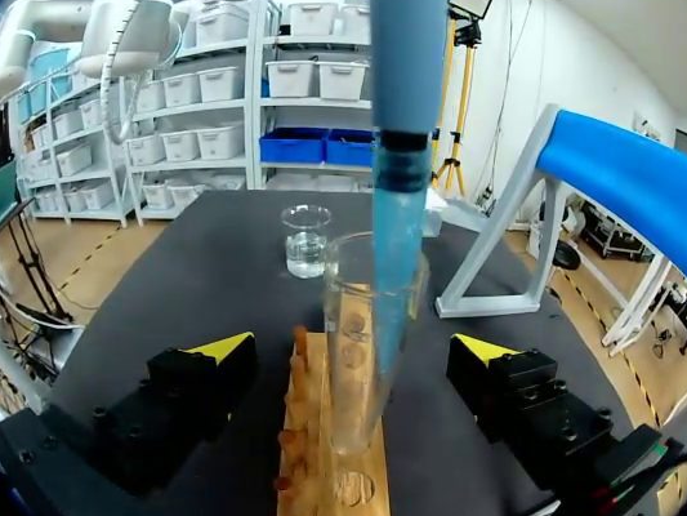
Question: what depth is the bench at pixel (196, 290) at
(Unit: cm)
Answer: Approximately 33.1 cm

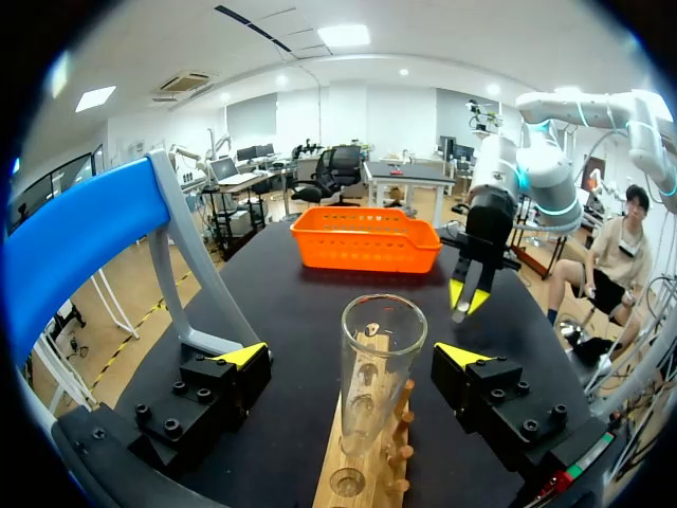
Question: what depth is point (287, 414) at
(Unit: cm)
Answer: Approximately 20.1 cm

